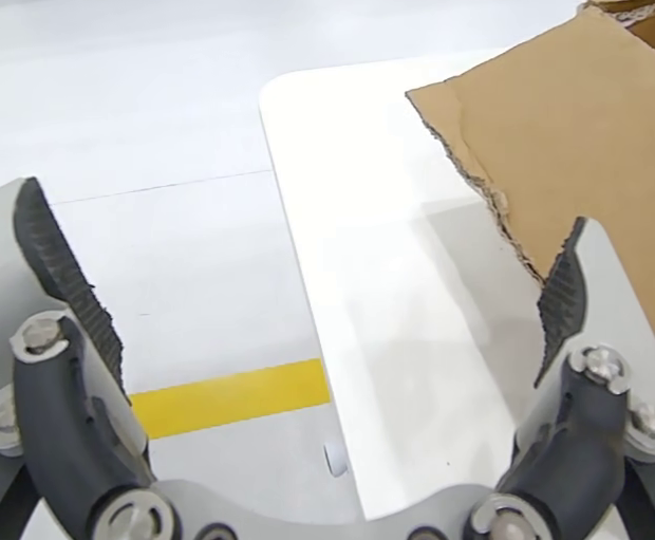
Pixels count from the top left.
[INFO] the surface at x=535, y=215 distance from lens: 0.7 ft
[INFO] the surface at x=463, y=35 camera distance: 6.3 ft
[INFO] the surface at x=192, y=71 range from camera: 5.7 ft
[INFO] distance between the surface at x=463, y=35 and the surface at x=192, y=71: 3.5 ft
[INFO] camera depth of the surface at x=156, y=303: 3.8 ft
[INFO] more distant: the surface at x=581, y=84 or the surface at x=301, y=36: The surface at x=301, y=36
